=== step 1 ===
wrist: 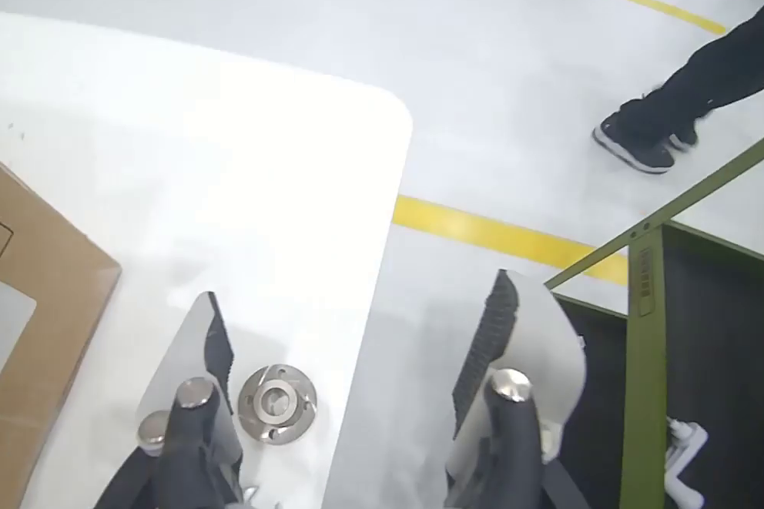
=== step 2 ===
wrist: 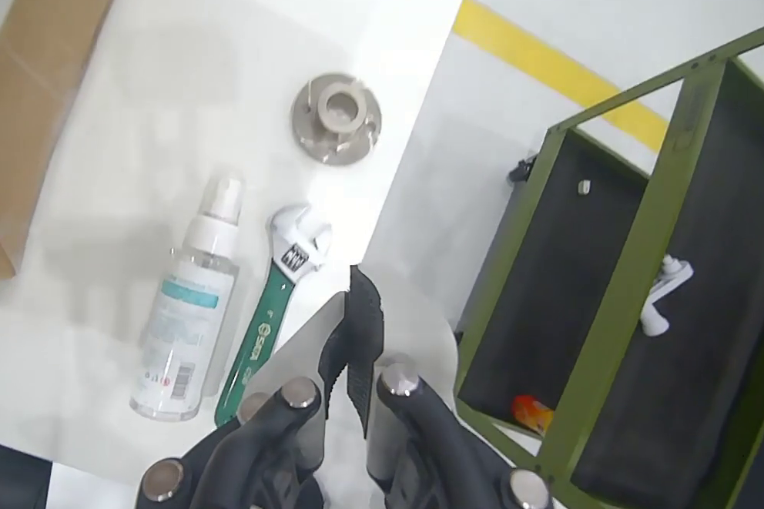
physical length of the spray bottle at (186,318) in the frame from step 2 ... 14.1 cm
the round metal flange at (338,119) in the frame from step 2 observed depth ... 21.8 cm
